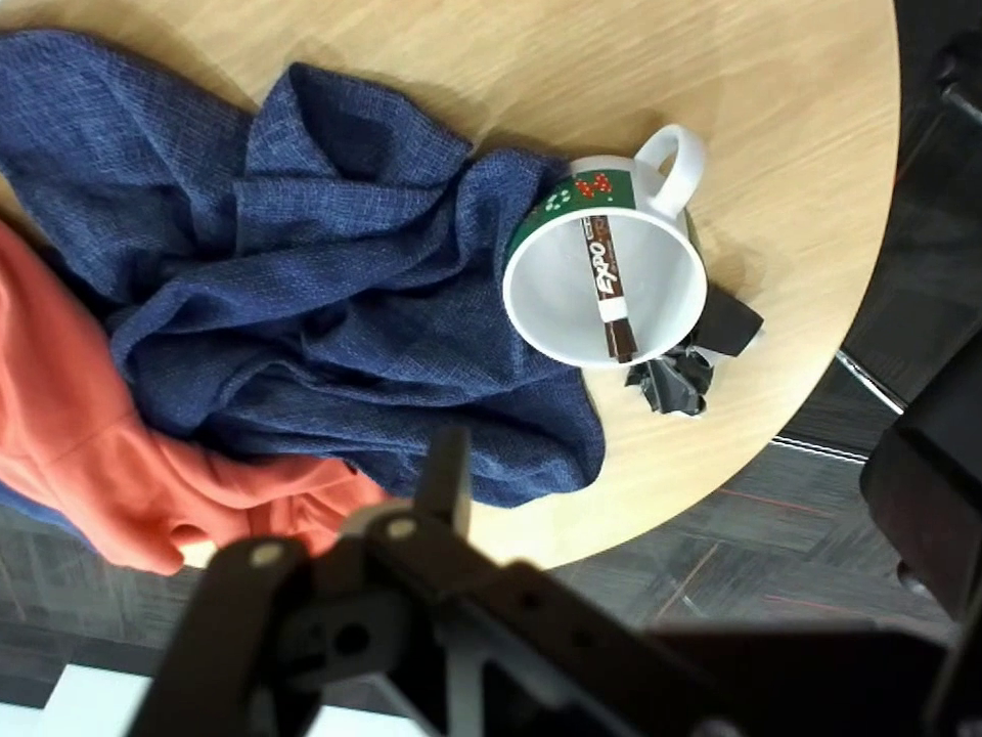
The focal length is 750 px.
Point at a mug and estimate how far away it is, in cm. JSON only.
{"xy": [616, 187], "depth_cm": 41.5}
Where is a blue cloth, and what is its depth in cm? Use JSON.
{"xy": [279, 236], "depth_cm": 49.2}
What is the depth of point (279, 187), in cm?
45.9
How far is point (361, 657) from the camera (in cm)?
11.5
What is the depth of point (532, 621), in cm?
8.7
